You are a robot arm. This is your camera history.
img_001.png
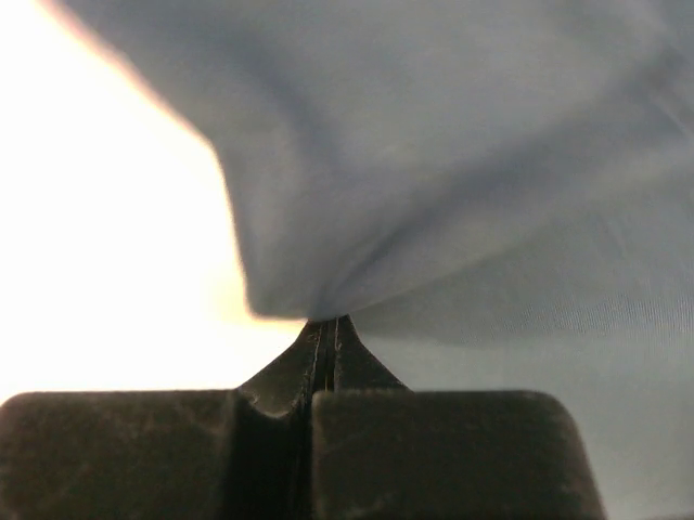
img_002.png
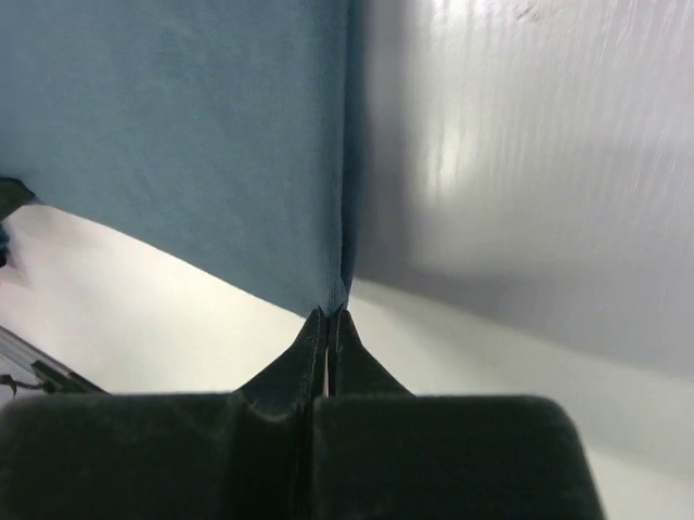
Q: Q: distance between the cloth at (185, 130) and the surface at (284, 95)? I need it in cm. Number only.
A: 5.6
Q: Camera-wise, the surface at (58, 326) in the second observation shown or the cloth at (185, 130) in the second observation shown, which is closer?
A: cloth at (185, 130) in the second observation shown
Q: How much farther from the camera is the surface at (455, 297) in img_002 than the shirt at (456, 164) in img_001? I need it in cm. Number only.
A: 2.1
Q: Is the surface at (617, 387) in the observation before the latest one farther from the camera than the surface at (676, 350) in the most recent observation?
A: Yes
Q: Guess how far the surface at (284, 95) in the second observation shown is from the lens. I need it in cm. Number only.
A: 13.6
